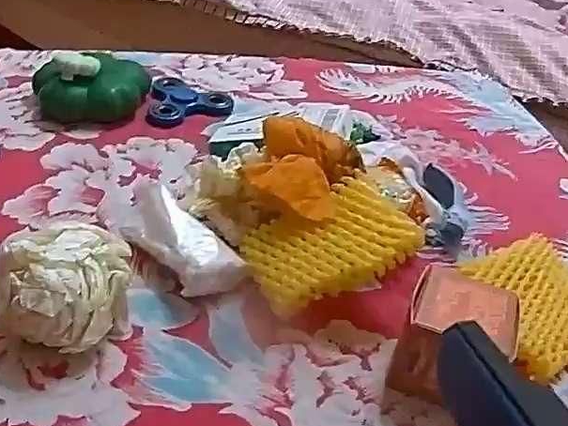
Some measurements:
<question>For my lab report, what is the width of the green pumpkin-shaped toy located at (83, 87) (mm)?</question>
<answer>53 mm</answer>
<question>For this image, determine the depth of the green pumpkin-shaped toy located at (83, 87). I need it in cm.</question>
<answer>42.5 cm</answer>
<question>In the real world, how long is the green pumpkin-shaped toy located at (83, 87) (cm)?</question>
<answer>9.2 cm</answer>
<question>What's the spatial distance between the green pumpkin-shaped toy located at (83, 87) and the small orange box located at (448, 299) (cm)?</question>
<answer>30.0 cm</answer>
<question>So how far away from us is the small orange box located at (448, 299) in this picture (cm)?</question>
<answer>23.4 cm</answer>
